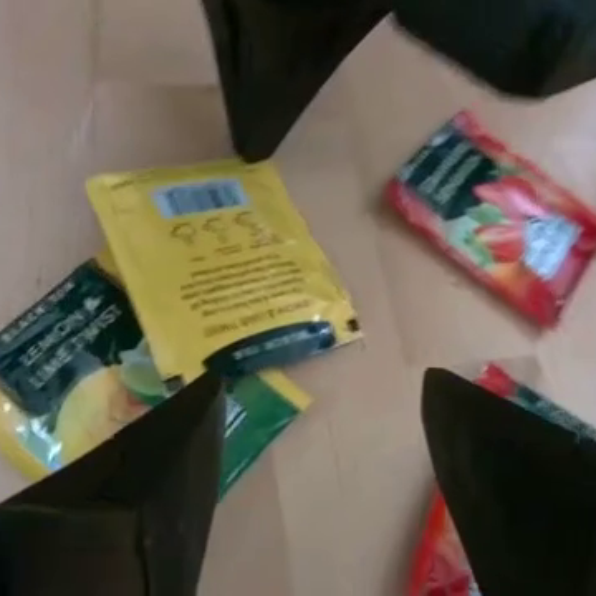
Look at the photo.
[INFO] the red sachet at (512, 225) width estimate: 7.4 centimeters
[INFO] depth to the red sachet at (512, 225): 19.6 centimeters
[INFO] measured distance the yellow sachet at (239, 297) to the red sachet at (512, 225): 10.8 centimeters
